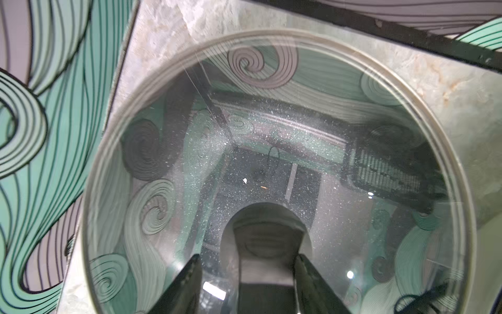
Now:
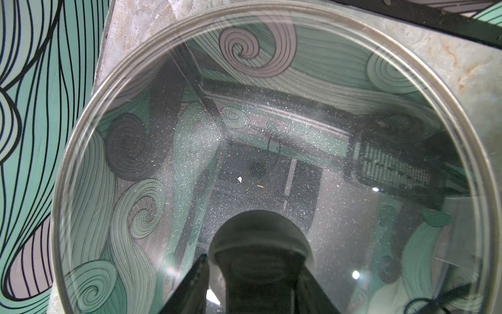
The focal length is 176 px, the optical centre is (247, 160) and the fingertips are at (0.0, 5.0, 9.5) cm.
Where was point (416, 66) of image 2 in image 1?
[399, 85]
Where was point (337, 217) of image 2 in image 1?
[334, 216]
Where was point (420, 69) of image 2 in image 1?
[402, 87]
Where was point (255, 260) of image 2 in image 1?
[262, 236]
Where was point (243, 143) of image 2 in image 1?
[248, 148]
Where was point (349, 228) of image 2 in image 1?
[345, 227]
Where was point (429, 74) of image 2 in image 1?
[410, 92]
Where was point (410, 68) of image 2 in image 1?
[394, 86]
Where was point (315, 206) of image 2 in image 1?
[314, 207]
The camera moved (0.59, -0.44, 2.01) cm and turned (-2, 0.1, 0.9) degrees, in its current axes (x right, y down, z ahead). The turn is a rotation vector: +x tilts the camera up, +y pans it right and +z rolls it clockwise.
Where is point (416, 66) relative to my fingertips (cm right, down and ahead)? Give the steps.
In image 1: (399, 85)
Lens distortion: small
With the camera's turn undone = (399, 85) rotated by (2, -0.1, -0.9) degrees = (400, 75)
Parallax in x = 400 − 416 = -16 px
Pixels from centre = 400 − 247 = 153 px
Depth = (focal length × move right − pixels from centre × move ahead) / parallax = (176 × 0.59 − 153 × 2.01) / (-16) = (103.84 − 307.53) / (-16) = -203.69 / (-16) = 12.7 cm
Right of the camera ≈ 12.3 cm
Down from the camera ≈ -6.3 cm
Offset = (right, down, depth) − fingertips = (12.3, -6.3, 12.7) − (0.0, 5.0, 9.5) = (12.3, -11.3, 3.2) cm
Would closing now pinch that exact spot? no
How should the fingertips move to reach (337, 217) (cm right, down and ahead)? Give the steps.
In image 1: (334, 216)
Lens distortion: small
With the camera's turn undone = (334, 216) rotated by (2, -0.1, -0.9) degrees = (334, 208)
Parallax in y = 208 − 217 = -9 px, too small to triangulate
Depth by eye ≈ 20.9 cm
Right of the camera ≈ 10.7 cm
Down from the camera ≈ 6.3 cm
Offset = (right, down, depth) − fingertips = (10.7, 6.3, 20.9) − (0.0, 5.0, 9.5) = (10.7, 1.3, 11.4) cm
Would closing now pinch that exact spot? no
